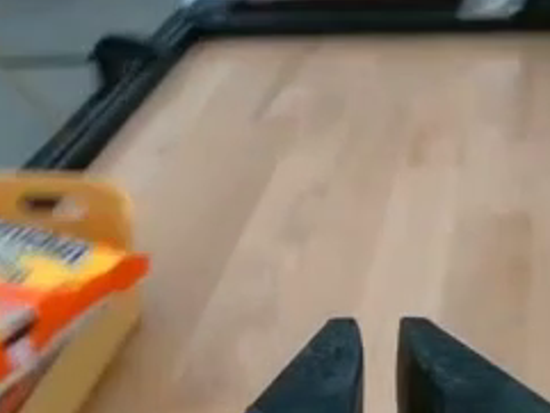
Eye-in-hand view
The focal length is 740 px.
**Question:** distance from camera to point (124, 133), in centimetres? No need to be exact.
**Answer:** around 65 centimetres

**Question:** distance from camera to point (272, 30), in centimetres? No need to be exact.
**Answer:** around 77 centimetres

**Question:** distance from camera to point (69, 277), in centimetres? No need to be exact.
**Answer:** around 34 centimetres

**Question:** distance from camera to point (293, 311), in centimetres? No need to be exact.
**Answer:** around 43 centimetres

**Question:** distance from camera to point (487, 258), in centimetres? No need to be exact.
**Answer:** around 44 centimetres

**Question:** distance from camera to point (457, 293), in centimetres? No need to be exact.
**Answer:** around 42 centimetres

